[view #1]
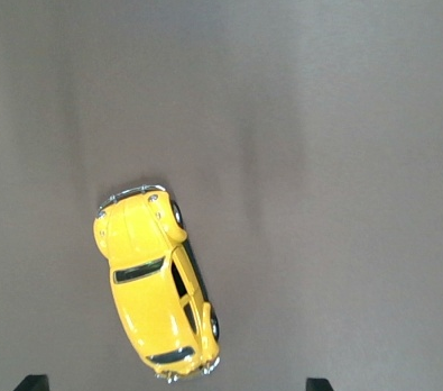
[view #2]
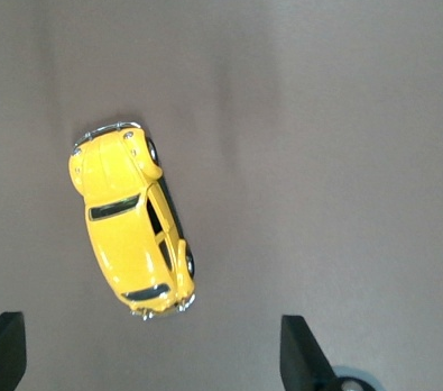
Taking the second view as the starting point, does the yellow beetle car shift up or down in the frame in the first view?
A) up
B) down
B

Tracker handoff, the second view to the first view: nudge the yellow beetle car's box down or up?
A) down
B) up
A

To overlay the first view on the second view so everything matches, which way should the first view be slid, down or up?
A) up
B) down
A

